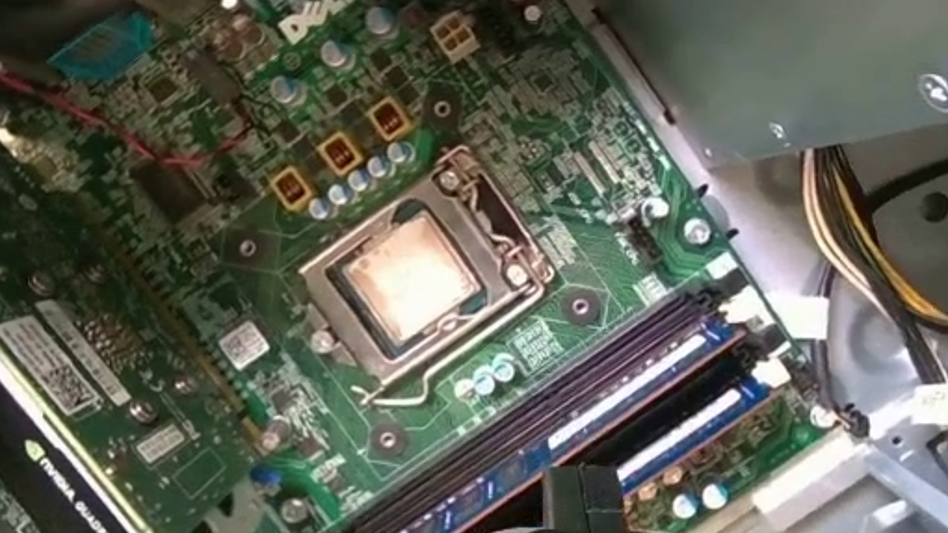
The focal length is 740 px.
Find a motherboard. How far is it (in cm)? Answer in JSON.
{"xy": [205, 151], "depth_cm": 22.7}
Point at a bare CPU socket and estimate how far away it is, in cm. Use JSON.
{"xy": [411, 272], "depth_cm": 22.5}
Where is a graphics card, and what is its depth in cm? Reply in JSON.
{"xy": [75, 376], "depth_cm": 17.4}
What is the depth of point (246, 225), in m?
0.229
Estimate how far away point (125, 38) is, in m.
0.212
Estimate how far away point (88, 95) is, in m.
0.226
